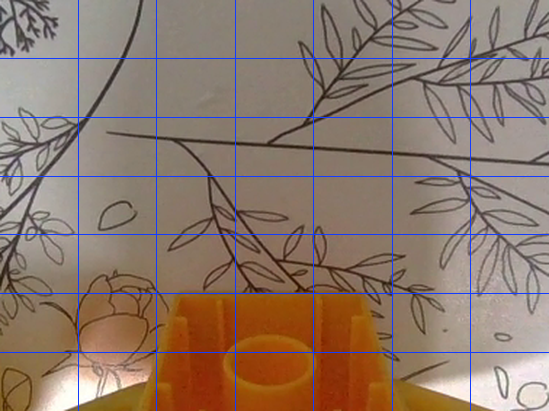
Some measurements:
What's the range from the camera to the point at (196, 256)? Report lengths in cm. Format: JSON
{"answer_cm": 9.3}

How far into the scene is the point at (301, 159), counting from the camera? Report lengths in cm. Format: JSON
{"answer_cm": 8.7}

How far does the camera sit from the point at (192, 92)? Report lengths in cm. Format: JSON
{"answer_cm": 8.4}

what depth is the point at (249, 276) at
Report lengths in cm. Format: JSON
{"answer_cm": 9.4}

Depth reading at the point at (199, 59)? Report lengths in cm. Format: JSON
{"answer_cm": 8.2}

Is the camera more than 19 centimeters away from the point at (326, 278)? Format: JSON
{"answer": false}

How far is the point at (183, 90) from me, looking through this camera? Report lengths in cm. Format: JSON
{"answer_cm": 8.4}

